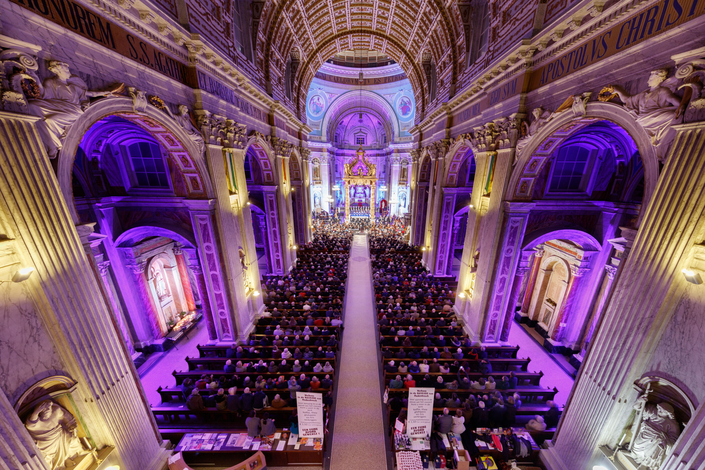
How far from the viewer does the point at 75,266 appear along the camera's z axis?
4105 mm

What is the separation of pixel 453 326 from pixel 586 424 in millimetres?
5290

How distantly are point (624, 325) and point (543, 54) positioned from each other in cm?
647

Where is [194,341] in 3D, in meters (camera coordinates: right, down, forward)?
(-6.77, 4.56, 11.07)

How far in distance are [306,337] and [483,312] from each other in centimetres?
656

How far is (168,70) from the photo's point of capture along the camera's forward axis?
6445 millimetres

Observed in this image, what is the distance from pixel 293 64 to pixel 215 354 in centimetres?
1713

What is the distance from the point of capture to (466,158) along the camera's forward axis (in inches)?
514

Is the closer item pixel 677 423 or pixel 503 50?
pixel 677 423

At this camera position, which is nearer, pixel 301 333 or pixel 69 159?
pixel 69 159

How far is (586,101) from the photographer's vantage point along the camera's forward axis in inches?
210

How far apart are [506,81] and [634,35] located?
380cm

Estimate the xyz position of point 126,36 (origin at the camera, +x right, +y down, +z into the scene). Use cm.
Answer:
(-459, -402, 525)

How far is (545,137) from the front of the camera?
22.1ft

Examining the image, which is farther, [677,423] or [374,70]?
[374,70]

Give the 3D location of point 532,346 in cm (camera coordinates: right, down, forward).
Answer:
(747, 462, 1074)

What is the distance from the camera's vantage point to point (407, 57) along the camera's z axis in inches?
669

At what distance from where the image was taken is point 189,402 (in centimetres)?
682

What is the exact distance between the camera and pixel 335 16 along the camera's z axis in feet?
50.5

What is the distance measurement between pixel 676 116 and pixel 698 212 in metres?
1.42

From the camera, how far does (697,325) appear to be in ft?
11.8

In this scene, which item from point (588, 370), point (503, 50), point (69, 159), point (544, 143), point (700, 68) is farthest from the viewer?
point (503, 50)

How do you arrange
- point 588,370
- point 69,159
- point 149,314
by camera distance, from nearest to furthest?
point 69,159, point 588,370, point 149,314
